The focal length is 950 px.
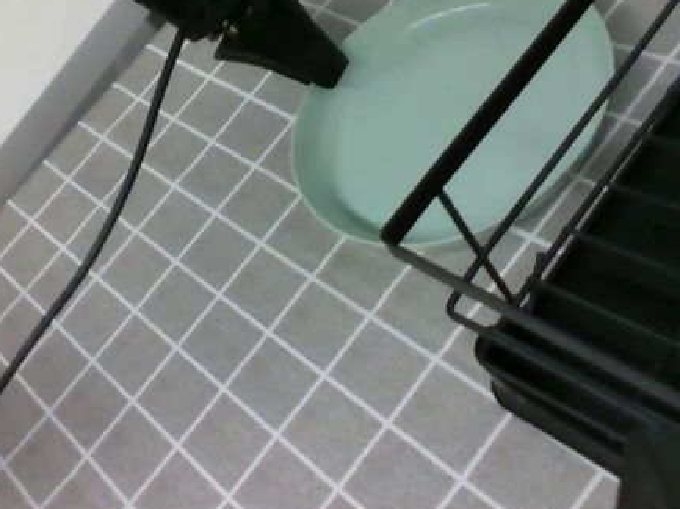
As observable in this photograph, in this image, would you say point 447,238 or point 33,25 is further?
point 33,25

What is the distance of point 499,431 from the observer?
423 millimetres

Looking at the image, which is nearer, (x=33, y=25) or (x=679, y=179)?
(x=679, y=179)

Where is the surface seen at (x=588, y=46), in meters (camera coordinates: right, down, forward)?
(0.127, -0.107, 0.491)

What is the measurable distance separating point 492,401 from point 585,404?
5.6cm

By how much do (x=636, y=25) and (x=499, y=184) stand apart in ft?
0.348

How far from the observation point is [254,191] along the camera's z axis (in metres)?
0.552

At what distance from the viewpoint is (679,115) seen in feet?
1.463

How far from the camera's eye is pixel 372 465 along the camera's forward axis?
1.452ft

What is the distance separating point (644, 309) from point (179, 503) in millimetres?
245

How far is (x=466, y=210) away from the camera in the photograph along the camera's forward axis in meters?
0.480

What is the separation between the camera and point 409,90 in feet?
1.751

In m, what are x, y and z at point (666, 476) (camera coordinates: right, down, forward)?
(0.034, 0.023, 0.102)

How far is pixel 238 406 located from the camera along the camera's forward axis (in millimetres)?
491

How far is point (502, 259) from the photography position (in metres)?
0.460

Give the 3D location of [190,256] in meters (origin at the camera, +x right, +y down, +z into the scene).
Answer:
(-0.087, 0.001, 0.553)

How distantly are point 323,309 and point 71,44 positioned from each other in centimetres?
33.1

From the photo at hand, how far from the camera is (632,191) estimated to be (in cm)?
42.9

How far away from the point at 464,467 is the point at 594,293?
96mm

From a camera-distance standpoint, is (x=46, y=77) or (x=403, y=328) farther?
(x=46, y=77)

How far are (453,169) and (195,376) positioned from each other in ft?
0.751
